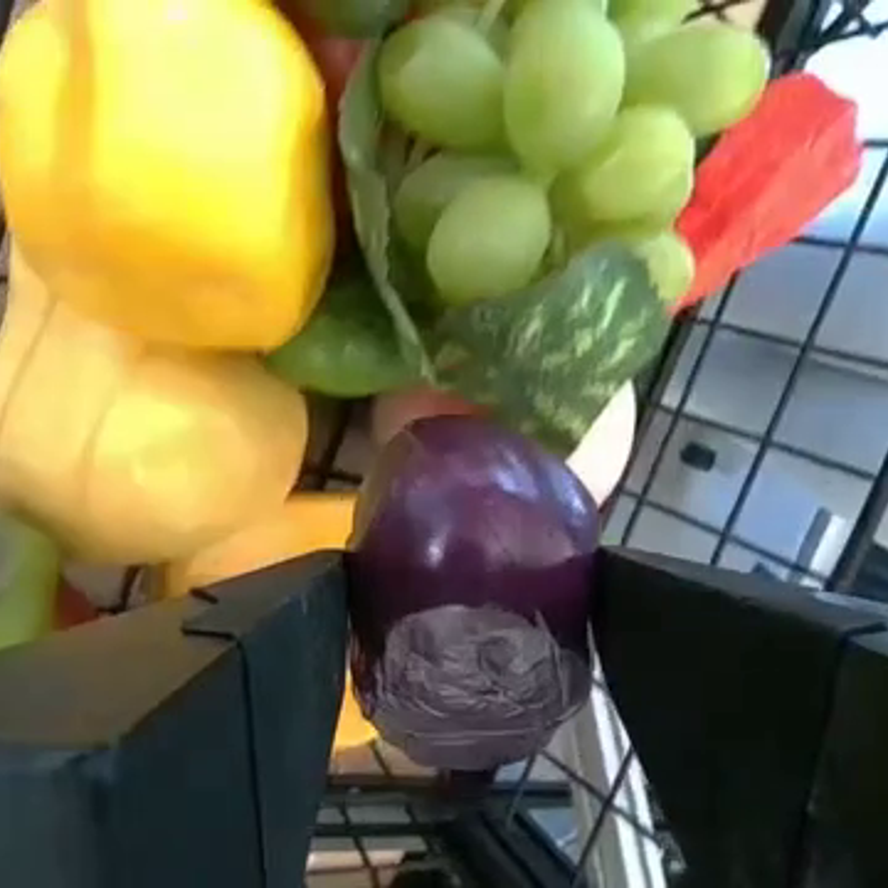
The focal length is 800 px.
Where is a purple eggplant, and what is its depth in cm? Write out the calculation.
Pixel: (474, 526)
Endpoints: (460, 769), (481, 419)
Apparent size = √((481 - 460)² + (769 - 419)²) = 351 px
Real size ≈ 4.6 cm
Depth = focal length × real size / apparent size = 800 × 4.6 / 351 = 10.5 cm
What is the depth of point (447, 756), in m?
0.102
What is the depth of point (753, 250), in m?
0.201
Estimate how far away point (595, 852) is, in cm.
27.2
